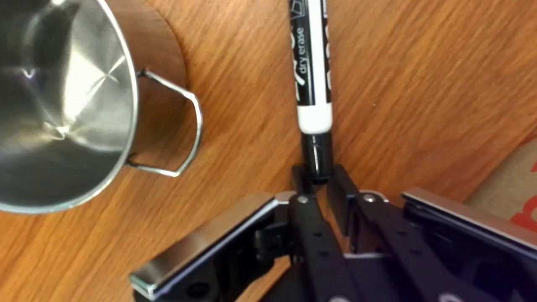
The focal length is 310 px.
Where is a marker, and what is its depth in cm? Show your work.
Location: (310, 45)
Edge pixels: (296, 91), (330, 89)
Size in pixels = sqrt((330 - 296)**2 + (91 - 89)**2) = 34 px
True size ~ 1.6 cm
Depth = focal length * true size / size in pixels = 310 * 1.6 / 34 = 14.6 cm
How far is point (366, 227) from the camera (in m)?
0.11
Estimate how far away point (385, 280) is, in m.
0.09
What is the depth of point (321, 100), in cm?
14.6
